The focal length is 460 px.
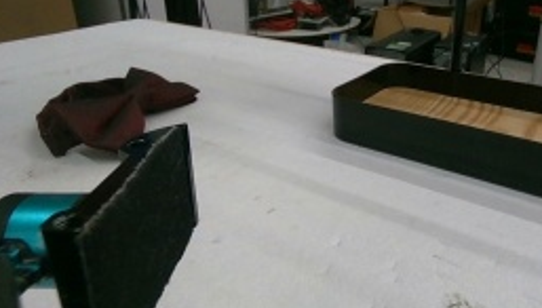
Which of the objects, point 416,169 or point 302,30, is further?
point 302,30

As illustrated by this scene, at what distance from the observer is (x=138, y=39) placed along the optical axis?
607 millimetres

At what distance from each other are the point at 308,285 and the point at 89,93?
0.27 m

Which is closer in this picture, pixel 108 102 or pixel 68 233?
pixel 68 233

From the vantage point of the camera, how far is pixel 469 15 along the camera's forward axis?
7.710 feet

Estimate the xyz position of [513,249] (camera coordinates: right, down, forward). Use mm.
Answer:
(109, 43, 195)

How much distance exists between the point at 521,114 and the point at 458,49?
6.7cm

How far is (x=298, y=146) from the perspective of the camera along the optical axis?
302 millimetres

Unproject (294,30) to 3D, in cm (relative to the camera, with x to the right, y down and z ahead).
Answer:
(14.9, -76.3, 280.1)

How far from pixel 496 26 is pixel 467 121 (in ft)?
8.50

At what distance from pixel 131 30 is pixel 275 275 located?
543mm

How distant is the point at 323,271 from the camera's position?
0.644 feet

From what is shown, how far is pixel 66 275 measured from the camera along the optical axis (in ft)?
0.21

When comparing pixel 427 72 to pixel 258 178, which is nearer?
pixel 258 178

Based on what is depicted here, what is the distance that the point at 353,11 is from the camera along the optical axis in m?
3.12

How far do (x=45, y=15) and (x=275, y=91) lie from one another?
70.12 inches

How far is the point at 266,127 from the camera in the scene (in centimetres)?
33.4

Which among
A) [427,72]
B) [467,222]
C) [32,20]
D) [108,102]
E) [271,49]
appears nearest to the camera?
[467,222]

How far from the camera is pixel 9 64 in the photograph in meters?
0.52

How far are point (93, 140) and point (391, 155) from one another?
182 mm

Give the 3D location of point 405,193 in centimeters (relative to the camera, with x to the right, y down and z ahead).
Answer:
(7.4, 2.1, 24.3)

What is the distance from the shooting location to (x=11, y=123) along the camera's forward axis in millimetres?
368

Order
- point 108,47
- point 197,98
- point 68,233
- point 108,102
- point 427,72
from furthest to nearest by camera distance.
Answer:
point 108,47 → point 197,98 → point 427,72 → point 108,102 → point 68,233
